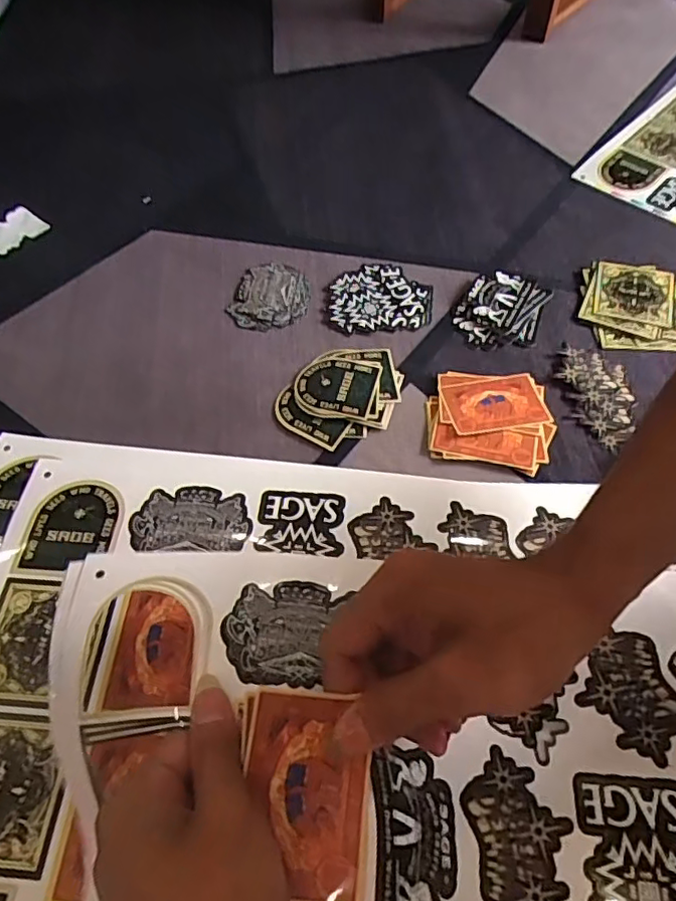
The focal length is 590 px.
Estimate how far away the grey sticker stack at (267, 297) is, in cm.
55.2
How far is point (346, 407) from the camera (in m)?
0.485
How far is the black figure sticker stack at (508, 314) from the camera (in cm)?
53.6
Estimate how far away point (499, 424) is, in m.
0.469
